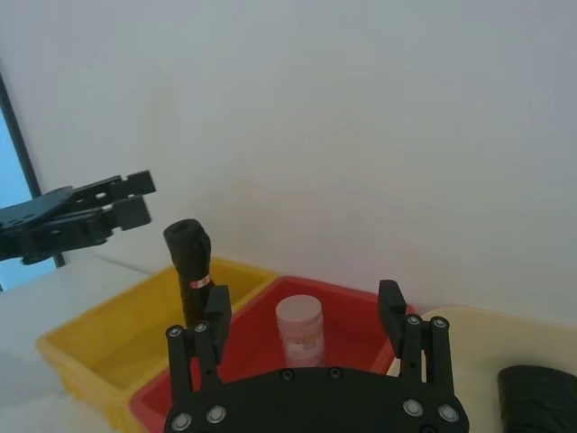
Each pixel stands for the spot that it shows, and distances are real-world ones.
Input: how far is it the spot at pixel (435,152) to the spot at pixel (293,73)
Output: approx 17.1 cm
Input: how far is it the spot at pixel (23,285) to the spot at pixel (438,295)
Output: approx 75.0 cm
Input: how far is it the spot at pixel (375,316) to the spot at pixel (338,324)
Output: approx 5.5 cm
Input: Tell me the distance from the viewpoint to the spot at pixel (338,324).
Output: Roughly 44.3 cm.
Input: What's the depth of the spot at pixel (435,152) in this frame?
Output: Somewhere near 32.5 cm.
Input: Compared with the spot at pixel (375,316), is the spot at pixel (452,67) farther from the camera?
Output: Nope
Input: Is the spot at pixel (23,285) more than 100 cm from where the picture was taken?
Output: Nope
